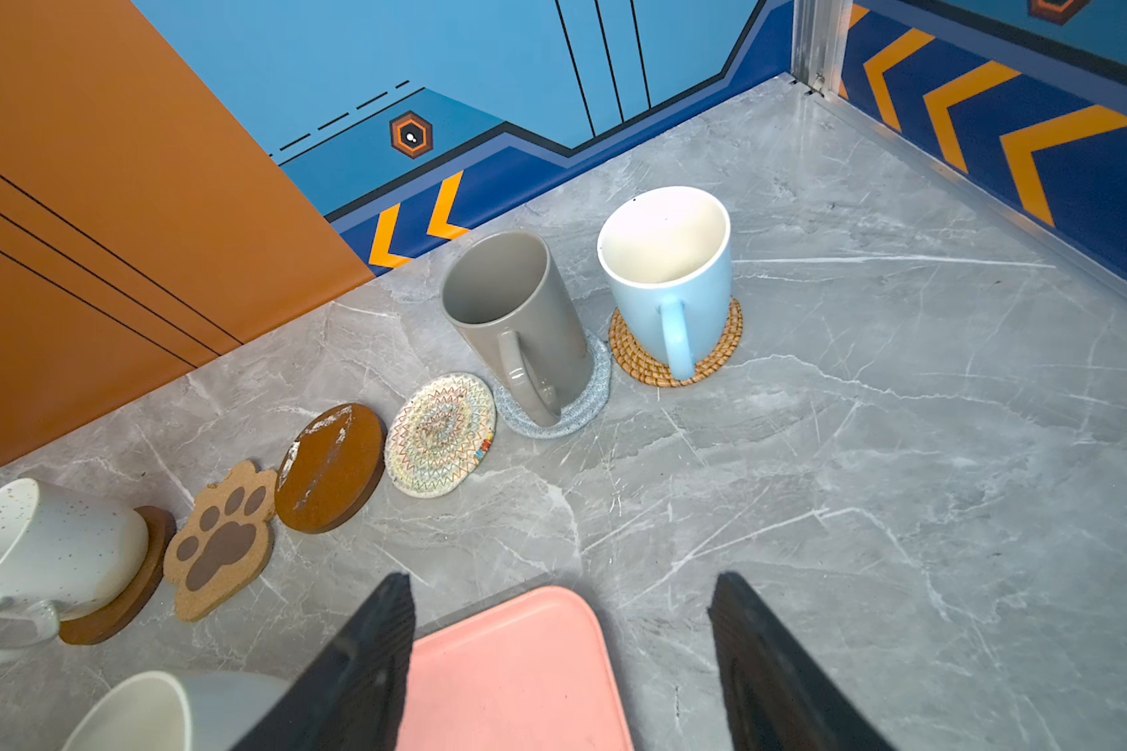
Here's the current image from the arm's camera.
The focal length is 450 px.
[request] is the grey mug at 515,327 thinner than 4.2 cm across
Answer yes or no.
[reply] no
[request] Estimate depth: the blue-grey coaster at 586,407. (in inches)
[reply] 13.9
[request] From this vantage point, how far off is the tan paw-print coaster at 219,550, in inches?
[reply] 15.4
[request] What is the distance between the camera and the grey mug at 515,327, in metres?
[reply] 0.279
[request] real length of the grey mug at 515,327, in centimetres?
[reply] 13.1
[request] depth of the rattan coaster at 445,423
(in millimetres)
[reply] 387
